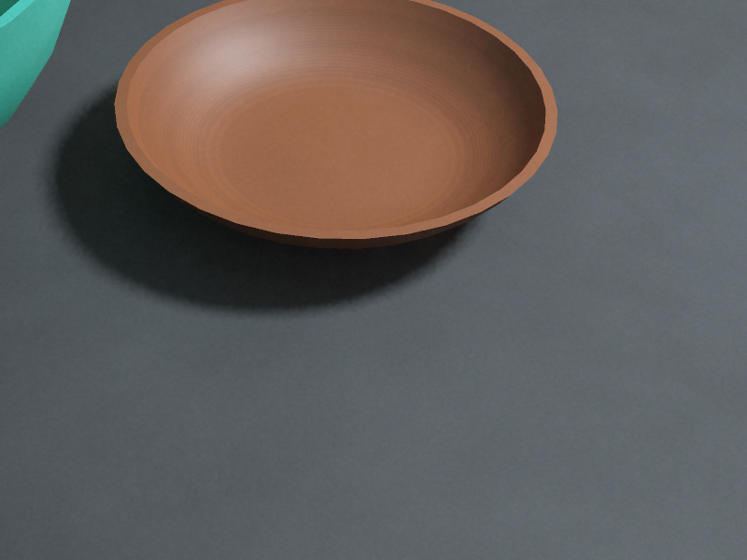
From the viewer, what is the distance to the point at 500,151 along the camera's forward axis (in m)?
0.33

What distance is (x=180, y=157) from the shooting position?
329mm

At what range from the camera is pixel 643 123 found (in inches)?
14.36

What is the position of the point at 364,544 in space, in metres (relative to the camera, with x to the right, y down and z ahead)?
(-0.002, 0.053, 0.253)

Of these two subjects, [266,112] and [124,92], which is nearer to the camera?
[124,92]

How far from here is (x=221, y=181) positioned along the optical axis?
329 millimetres

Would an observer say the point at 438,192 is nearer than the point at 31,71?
No

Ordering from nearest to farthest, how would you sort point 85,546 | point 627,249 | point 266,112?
point 85,546, point 627,249, point 266,112

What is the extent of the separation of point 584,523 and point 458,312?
0.214 feet

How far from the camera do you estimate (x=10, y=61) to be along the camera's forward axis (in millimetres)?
275

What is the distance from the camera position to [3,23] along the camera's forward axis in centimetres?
26.6

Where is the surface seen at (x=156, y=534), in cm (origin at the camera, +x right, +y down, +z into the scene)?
(-4.3, 5.1, 25.2)

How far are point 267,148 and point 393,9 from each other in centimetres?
6.1

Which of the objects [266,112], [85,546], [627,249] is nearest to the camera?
[85,546]

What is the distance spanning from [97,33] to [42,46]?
0.335 feet

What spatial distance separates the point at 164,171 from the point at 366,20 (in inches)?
3.54

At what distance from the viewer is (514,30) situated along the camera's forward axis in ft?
1.31

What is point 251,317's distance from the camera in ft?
0.98

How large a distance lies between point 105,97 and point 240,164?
5.4 centimetres

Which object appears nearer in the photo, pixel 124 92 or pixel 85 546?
pixel 85 546

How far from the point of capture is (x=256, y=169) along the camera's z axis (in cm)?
33.4

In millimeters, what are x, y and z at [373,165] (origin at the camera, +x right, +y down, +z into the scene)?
(0, -30, 338)

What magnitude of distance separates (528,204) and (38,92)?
143 millimetres
